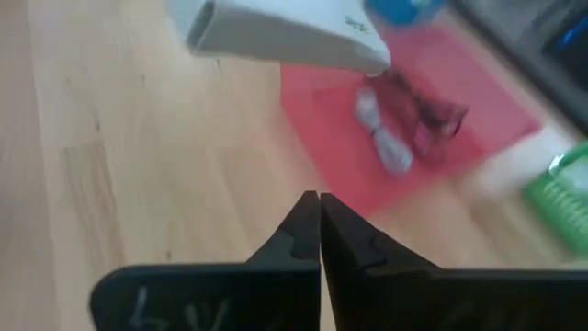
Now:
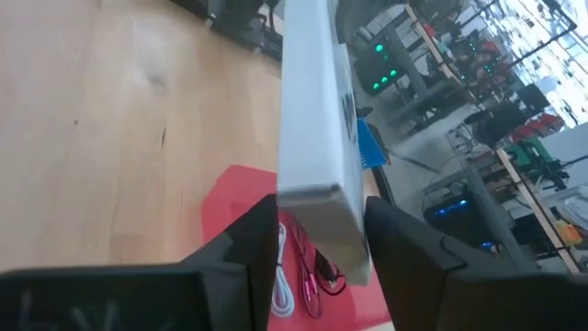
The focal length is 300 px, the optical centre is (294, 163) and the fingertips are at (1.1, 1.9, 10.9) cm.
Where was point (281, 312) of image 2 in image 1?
[398, 166]
